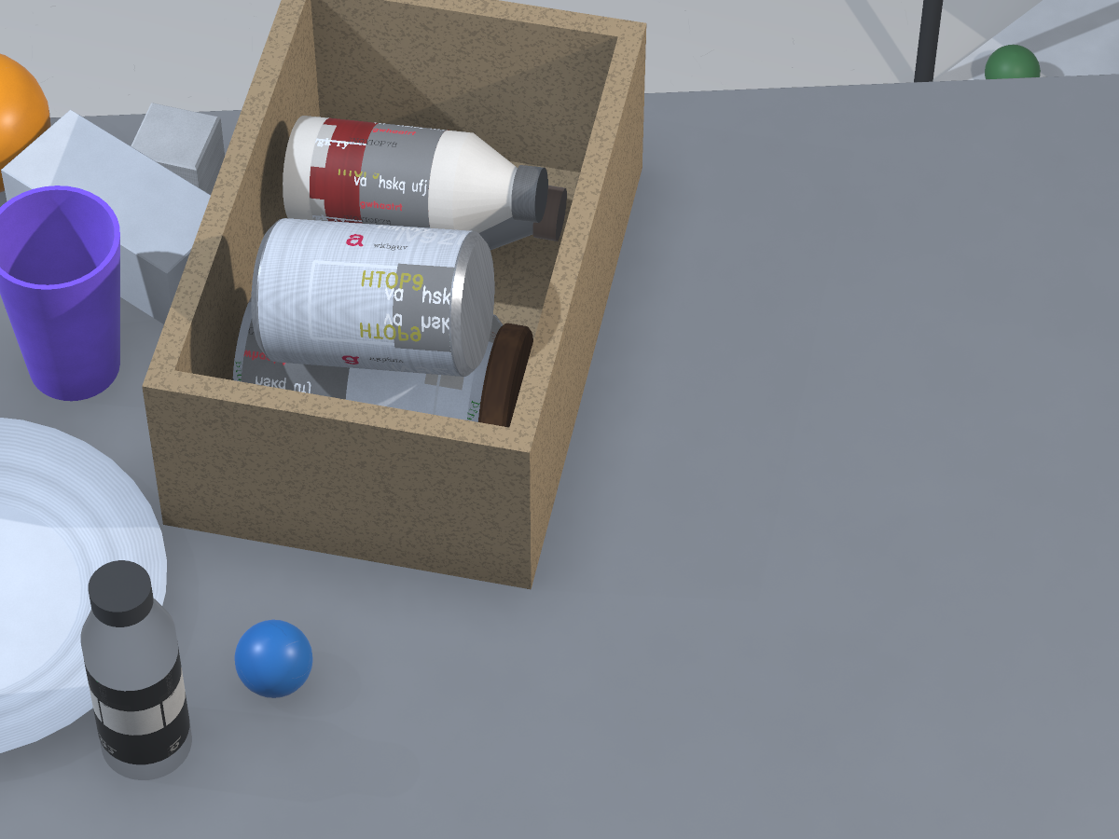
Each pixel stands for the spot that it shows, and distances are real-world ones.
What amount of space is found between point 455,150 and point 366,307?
0.497ft

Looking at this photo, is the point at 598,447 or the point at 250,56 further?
the point at 250,56

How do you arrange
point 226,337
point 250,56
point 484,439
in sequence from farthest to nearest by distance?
point 250,56
point 226,337
point 484,439

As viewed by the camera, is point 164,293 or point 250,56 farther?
point 250,56

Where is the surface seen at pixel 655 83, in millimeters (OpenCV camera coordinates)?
(90, -315, 3295)

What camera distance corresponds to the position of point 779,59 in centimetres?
331.4

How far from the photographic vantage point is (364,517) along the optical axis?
1821 mm

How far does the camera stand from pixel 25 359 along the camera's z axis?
1.902 m

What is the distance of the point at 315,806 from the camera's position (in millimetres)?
1760

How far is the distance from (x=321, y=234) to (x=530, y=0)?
5.289 ft

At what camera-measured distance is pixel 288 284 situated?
1769 millimetres

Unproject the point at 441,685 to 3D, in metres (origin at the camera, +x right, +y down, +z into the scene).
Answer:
(-0.061, 0.137, 1.804)

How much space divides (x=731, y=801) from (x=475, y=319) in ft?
0.903

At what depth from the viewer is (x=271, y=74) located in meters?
1.899

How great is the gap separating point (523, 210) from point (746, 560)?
0.223 metres

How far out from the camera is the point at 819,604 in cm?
183.5

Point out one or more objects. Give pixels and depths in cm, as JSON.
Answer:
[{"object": "cup", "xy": [62, 288], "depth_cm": 182.3}, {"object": "bottle", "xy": [405, 177], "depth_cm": 187.6}]

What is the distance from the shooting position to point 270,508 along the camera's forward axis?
183.2cm
